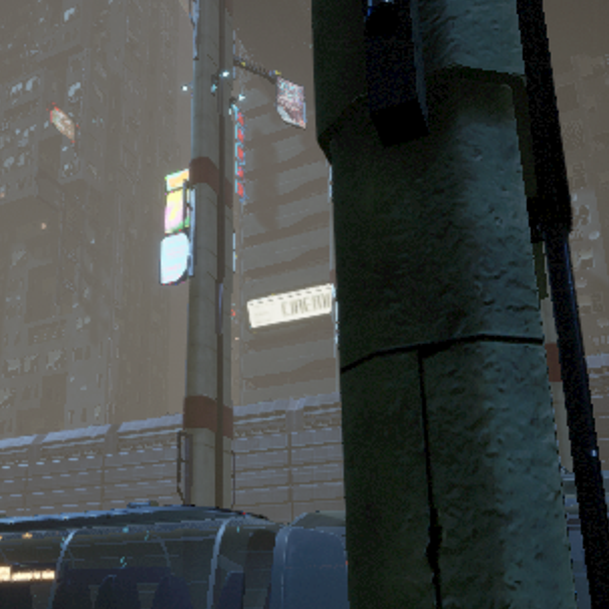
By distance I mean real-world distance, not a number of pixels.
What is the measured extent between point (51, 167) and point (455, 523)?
242 feet

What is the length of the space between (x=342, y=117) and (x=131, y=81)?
251 ft

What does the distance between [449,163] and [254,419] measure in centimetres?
3325

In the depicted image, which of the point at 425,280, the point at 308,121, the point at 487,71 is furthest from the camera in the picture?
the point at 308,121

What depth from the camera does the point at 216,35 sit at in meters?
27.5

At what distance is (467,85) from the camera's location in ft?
7.76

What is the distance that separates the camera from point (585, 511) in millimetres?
2539

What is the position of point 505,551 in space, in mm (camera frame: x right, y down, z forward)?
(557, 685, 1702)

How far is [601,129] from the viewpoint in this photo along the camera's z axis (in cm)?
4690

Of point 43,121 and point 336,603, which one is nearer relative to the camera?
point 336,603

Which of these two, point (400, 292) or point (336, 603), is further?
point (336, 603)

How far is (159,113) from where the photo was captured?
7740cm

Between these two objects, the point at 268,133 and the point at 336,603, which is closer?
the point at 336,603

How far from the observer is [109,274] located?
2440 inches

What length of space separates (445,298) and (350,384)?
0.41 m

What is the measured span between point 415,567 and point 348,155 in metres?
1.48

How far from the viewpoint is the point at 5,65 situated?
3241 inches

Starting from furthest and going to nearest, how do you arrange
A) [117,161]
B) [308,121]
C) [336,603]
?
[117,161], [308,121], [336,603]

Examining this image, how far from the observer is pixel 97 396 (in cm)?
5709

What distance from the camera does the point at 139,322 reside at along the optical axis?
66.3 meters

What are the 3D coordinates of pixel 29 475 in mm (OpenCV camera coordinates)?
(-17283, 10717, 38507)

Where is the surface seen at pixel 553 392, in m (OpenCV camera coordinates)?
(6.46, 2.38, 16.78)

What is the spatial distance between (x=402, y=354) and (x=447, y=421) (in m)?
0.26
